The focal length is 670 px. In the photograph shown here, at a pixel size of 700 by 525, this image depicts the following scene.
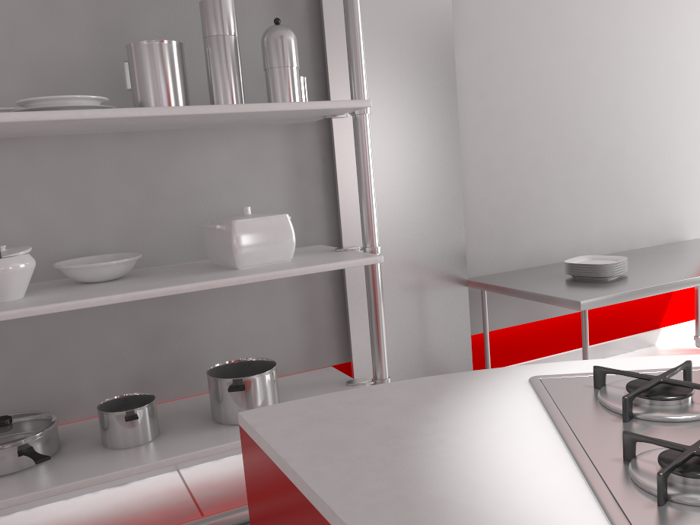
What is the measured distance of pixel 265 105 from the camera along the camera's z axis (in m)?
2.03

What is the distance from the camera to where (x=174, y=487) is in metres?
2.73

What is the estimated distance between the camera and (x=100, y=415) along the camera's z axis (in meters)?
2.11

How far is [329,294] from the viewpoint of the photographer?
9.24 feet

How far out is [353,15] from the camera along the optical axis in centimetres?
238

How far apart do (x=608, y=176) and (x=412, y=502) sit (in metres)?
3.09

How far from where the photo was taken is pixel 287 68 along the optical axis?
6.95 feet

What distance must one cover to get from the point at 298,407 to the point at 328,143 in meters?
1.89

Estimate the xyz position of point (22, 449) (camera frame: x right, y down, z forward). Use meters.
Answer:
(-0.97, 0.55, 2.00)

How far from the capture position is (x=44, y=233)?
91.9 inches

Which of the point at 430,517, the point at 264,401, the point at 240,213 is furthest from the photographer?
the point at 240,213

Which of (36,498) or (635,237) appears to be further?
(635,237)

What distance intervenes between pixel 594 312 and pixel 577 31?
1.57 metres

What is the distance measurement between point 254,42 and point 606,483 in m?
2.27

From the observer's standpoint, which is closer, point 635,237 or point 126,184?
point 126,184

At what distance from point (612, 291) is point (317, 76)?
1414 mm

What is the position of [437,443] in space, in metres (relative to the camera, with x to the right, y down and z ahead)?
(0.11, 0.22, 0.82)

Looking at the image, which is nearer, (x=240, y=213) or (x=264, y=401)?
(x=264, y=401)

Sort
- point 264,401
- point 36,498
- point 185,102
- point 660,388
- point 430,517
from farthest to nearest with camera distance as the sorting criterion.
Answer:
point 264,401, point 185,102, point 36,498, point 660,388, point 430,517

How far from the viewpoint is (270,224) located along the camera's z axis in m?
2.23

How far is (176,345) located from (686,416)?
6.74 feet

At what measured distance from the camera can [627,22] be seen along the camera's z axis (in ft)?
11.1

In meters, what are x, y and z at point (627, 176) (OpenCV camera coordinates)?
(1.43, -0.45, 3.48)
